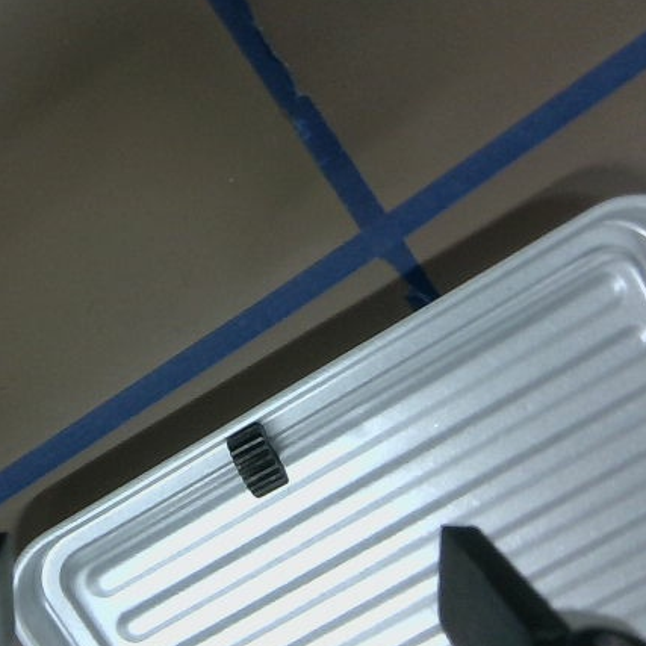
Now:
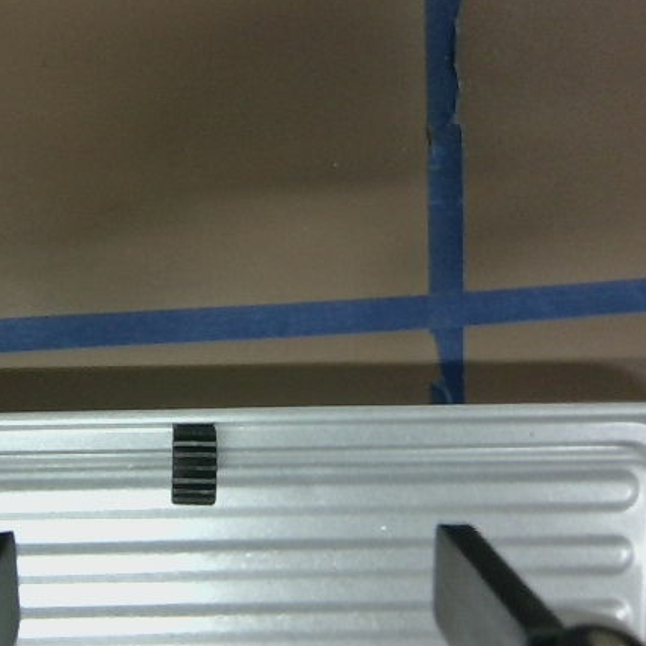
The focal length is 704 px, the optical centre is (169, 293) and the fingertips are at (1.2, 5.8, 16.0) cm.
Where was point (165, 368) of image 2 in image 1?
[198, 399]
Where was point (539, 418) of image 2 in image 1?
[506, 273]
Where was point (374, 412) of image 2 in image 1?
[374, 342]
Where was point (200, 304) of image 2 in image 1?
[196, 338]
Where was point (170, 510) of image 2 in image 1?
[264, 502]
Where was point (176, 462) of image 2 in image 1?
[240, 467]
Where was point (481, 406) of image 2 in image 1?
[455, 290]
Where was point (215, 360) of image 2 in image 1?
[232, 373]
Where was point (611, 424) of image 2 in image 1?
[568, 243]
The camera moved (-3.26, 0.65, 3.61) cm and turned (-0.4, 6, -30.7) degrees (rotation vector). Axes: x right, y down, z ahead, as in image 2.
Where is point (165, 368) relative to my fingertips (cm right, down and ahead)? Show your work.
Same point in image 1: (198, 399)
Lens distortion: small
With the camera's turn undone = (198, 399) rotated by (0.4, -6, 30.7) degrees = (70, 375)
Disparity in x = 70 - 165 = -95 px
Pixels from centre = 70 - 169 = -99 px
Depth = (focal length * move right - pixels from centre * move ahead) / disparity = (704 * (-3.26) - (-99) * 3.61) / (-95) = (-2295.04 - (-357.39)) / (-95) = -1937.65 / (-95) = 20.4 cm
Right of the camera = (x - centre x) * depth / focal length = (165 - 169) * 20.4 / 704 = -0.1 cm
Down from the camera = (y - centre y) * depth / focal length = (368 - 293) * 20.4 / 704 = 2.2 cm
Offset = (right, down, depth) - fingertips = (-0.1, 2.2, 20.4) - (1.2, 5.8, 16.0) = (-1.3, -3.6, 4.4) cm
Between the fingers? no
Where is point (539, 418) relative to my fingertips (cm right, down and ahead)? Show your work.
Same point in image 1: (506, 273)
Lens distortion: small
With the camera's turn undone = (506, 273) rotated by (0.4, -6, 30.7) degrees = (389, 418)
Disparity in x = 389 - 539 = -150 px
Pixels from centre = 389 - 169 = 220 px
Depth = (focal length * move right - pixels from centre * move ahead) / disparity = (704 * (-3.26) - 220 * 3.61) / (-150) = (-2295.04 - 794.2) / (-150) = -3089.24 / (-150) = 20.6 cm
Right of the camera = (x - centre x) * depth / focal length = (539 - 169) * 20.6 / 704 = 10.8 cm
Down from the camera = (y - centre y) * depth / focal length = (418 - 293) * 20.6 / 704 = 3.7 cm
Offset = (right, down, depth) - fingertips = (10.8, 3.7, 20.6) - (1.2, 5.8, 16.0) = (9.6, -2.1, 4.6) cm
Between the fingers? no
